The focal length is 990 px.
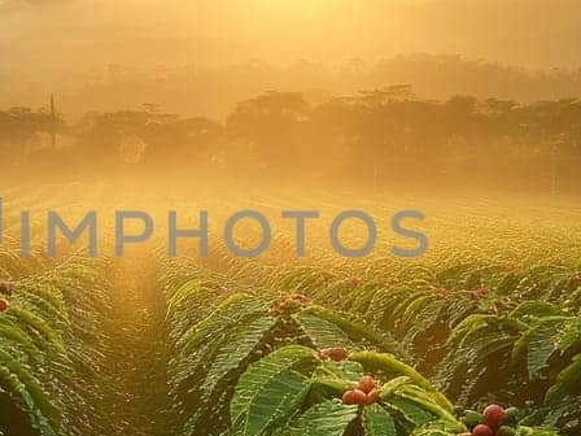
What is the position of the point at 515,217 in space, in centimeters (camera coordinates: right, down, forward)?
(1197, 0, 5736)

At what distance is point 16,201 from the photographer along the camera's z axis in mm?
60032

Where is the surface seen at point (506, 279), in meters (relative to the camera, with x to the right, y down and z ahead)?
(2.41, 0.72, 12.04)

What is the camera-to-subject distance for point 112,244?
128 feet

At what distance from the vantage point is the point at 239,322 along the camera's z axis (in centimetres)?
665

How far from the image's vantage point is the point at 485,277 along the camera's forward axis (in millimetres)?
12518

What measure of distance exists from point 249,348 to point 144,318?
1317cm

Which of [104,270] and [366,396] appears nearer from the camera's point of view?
[366,396]

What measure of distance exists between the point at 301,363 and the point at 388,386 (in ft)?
3.35

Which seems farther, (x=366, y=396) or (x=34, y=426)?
(x=34, y=426)

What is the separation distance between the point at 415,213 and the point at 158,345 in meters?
42.8

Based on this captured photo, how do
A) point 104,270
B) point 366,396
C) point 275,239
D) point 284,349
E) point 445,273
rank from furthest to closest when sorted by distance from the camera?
point 275,239 → point 104,270 → point 445,273 → point 284,349 → point 366,396

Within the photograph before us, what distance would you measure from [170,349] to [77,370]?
432cm

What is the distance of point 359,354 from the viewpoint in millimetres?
4021

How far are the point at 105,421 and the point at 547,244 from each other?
21.0 metres

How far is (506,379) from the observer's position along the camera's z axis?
6.64 meters

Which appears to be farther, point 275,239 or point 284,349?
point 275,239

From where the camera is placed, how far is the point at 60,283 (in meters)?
11.2

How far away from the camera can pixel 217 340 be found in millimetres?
7045

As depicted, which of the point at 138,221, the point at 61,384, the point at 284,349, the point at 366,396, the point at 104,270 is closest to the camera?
the point at 366,396

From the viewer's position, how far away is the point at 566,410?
5.06m

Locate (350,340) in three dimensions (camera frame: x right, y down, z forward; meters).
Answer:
(0.30, 0.67, 5.51)

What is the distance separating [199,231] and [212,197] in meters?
32.0
